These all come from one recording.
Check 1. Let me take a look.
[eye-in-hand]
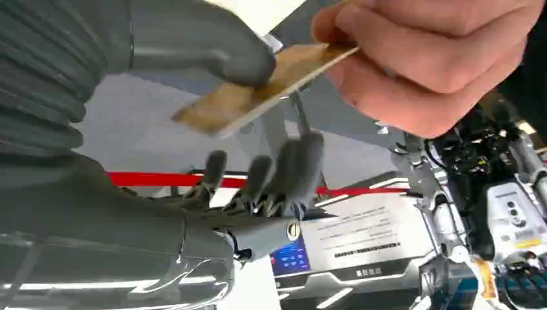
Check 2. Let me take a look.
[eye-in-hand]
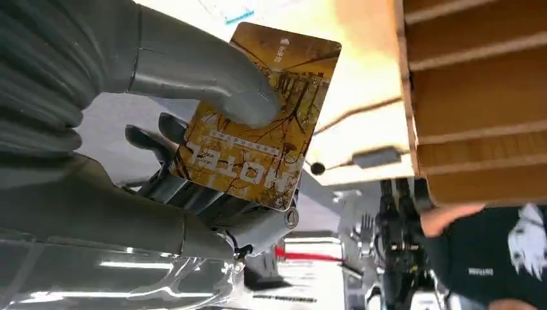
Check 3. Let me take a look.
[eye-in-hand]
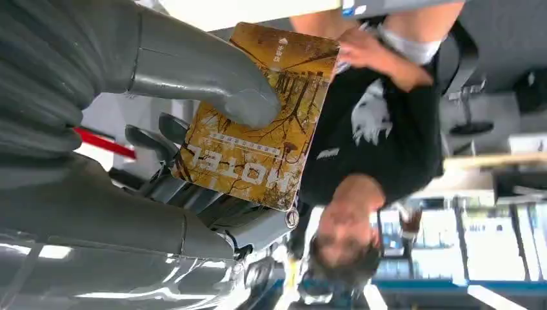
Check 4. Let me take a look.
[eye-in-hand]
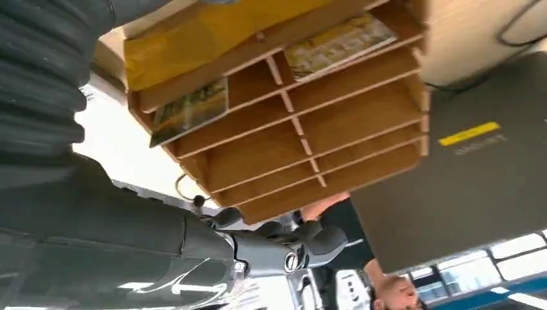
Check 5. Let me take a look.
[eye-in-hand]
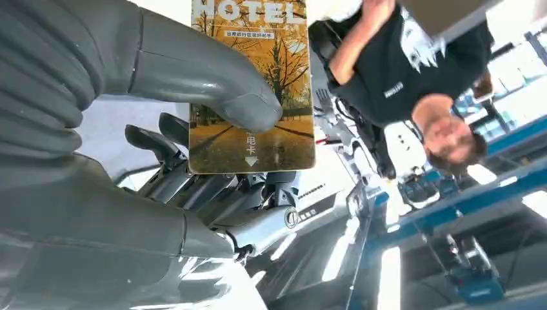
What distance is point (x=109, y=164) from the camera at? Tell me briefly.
Looks like 2.80 m.
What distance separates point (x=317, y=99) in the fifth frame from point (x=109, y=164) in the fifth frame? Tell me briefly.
Somewhere around 2.16 m.
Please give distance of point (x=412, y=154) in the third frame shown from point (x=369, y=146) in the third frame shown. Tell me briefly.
0.13 m
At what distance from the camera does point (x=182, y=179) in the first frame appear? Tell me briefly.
Estimated at 1.01 m.
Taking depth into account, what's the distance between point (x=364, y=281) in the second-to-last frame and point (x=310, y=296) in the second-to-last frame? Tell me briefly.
I'd say 0.41 m.
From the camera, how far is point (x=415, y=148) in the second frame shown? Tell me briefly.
0.19 m from the camera.
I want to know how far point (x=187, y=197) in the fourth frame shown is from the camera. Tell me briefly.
It's about 0.61 m away.
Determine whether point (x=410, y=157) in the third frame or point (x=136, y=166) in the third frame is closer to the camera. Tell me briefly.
Point (x=410, y=157) in the third frame sits closer.
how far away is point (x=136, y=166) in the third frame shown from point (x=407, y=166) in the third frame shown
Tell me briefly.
It's about 1.08 m.
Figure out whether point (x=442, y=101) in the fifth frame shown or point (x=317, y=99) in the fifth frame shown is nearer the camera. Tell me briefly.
Going with point (x=442, y=101) in the fifth frame shown.
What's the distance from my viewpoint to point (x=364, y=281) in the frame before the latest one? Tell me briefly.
Close to 2.01 m.
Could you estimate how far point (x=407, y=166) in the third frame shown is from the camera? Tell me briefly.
Looks like 0.85 m.
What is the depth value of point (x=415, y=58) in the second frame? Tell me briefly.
0.15 m from the camera.
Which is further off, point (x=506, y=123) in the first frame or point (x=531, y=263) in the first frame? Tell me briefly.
Point (x=506, y=123) in the first frame is more distant.
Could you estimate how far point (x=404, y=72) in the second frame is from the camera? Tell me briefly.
It's 0.15 m away.
